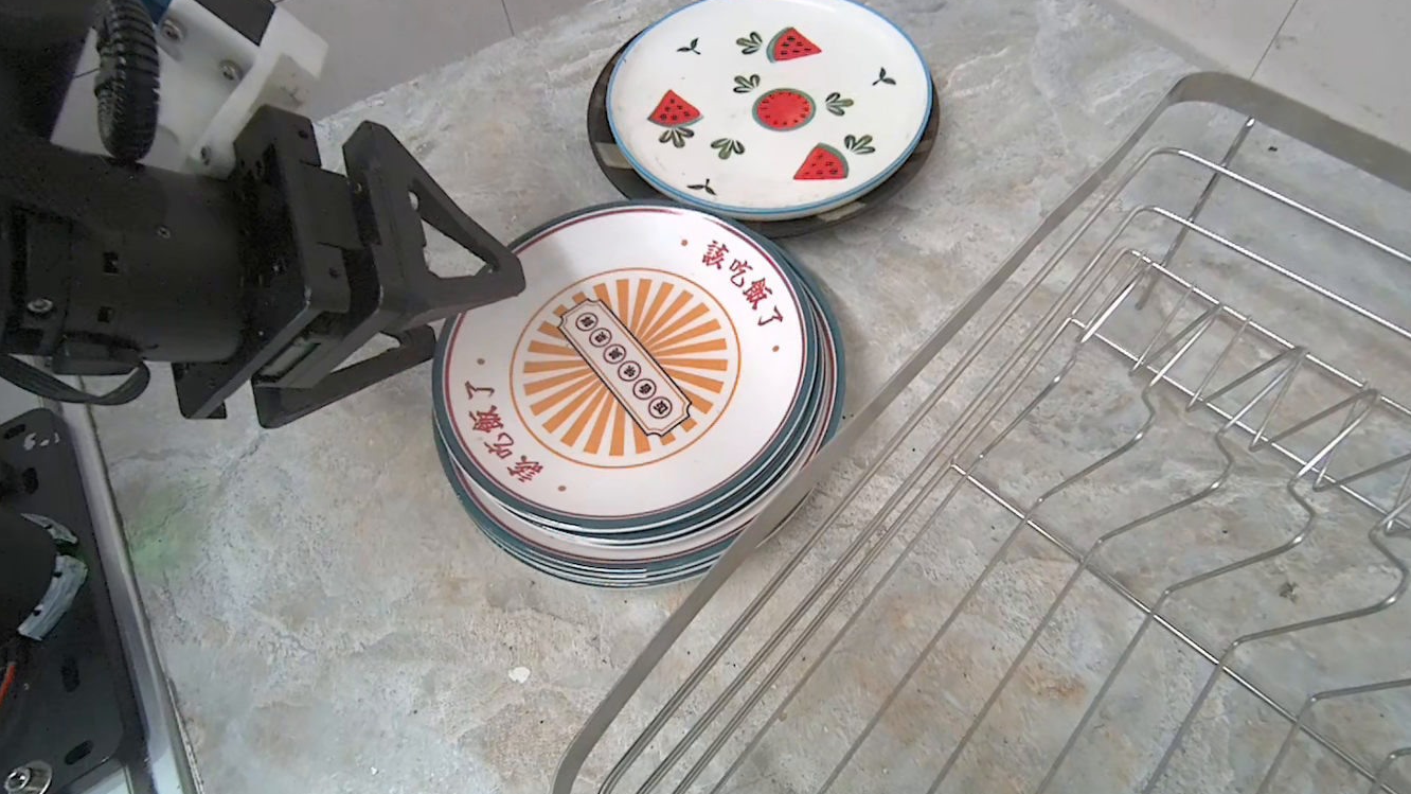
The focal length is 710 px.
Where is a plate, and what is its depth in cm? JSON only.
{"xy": [770, 95], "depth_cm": 47.2}
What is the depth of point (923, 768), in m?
0.293
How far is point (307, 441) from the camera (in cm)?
37.7
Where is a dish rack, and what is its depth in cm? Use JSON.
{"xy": [1300, 554], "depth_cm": 33.2}
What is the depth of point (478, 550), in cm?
34.6
